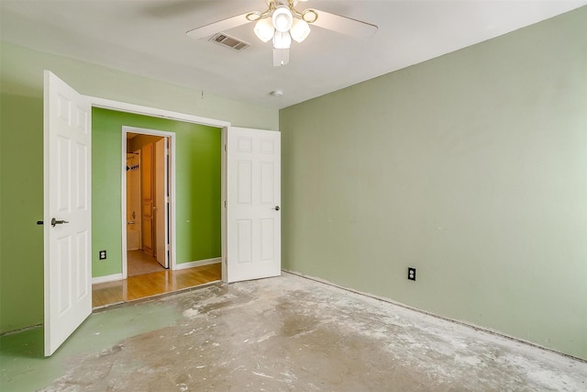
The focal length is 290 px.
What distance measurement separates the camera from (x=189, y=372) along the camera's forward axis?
190 centimetres

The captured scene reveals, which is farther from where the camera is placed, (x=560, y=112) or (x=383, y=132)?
(x=383, y=132)

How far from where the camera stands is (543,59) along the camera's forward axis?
2.15 meters

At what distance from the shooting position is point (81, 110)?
2562 millimetres

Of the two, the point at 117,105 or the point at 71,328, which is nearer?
the point at 71,328

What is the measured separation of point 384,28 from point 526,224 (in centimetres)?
183

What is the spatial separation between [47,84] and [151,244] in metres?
3.73

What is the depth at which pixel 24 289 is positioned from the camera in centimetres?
248

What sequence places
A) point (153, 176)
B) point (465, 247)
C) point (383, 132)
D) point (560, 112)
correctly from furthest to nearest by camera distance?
point (153, 176)
point (383, 132)
point (465, 247)
point (560, 112)

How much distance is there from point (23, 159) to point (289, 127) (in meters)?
2.89

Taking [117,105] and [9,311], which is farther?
[117,105]

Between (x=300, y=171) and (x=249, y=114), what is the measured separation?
1.05 metres

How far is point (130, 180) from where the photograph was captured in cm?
612

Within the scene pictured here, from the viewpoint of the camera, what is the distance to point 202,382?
71.0 inches

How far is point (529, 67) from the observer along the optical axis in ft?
7.25

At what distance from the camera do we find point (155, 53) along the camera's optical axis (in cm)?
260

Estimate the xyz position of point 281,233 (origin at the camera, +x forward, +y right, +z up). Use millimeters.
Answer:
(4273, -180, -546)

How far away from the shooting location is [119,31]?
88.7 inches

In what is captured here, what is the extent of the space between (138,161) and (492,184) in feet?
19.5

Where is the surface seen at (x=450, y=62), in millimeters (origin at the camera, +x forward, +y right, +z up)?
(2609, 1396, 1180)

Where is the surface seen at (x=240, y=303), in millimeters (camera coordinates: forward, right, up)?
(3066, -550, -1119)

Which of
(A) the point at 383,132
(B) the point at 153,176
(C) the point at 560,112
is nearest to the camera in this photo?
(C) the point at 560,112

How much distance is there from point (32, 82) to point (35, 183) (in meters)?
0.86
